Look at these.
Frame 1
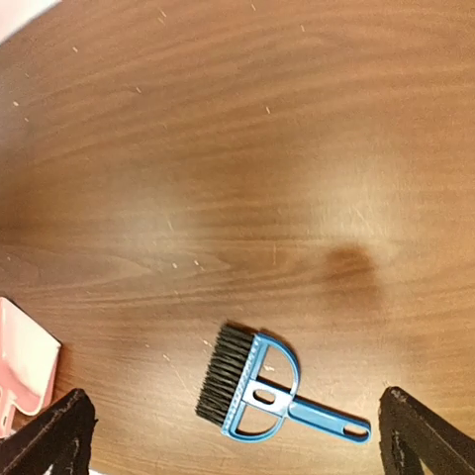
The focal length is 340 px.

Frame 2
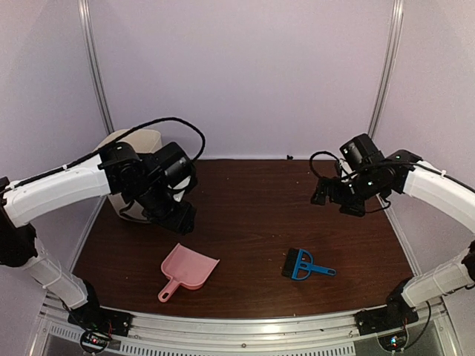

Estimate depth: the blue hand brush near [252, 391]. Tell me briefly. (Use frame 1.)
It's roughly 27 cm from the lens.
